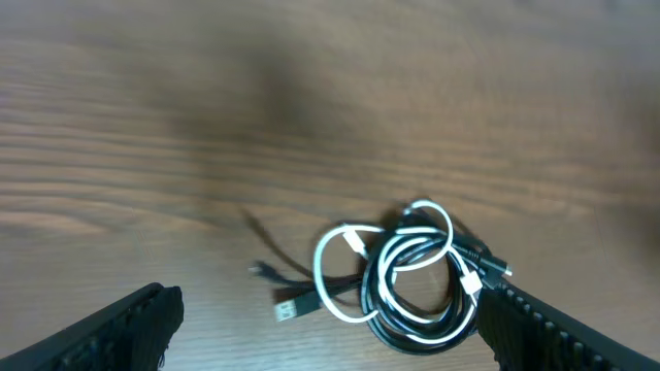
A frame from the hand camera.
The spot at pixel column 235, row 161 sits 0.26 m from the camera.
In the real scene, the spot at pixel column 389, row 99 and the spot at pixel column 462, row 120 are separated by 0.08 m, point to point.
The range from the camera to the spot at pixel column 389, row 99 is 0.31 m.
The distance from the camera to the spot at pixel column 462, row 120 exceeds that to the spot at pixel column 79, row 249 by 0.10 m.
